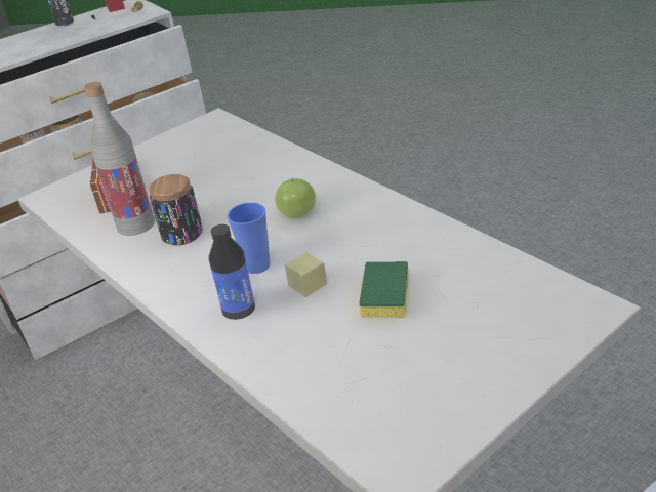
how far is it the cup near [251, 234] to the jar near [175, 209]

roughly 0.19 metres

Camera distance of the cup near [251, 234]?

roughly 1.35 metres

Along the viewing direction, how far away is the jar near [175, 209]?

roughly 1.46 metres

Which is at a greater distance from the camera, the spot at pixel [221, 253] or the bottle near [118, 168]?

the bottle near [118, 168]

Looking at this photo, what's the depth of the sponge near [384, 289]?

roughly 1.29 metres

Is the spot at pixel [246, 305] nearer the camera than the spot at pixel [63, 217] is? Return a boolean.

true

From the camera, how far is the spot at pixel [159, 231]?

roughly 1.51 metres

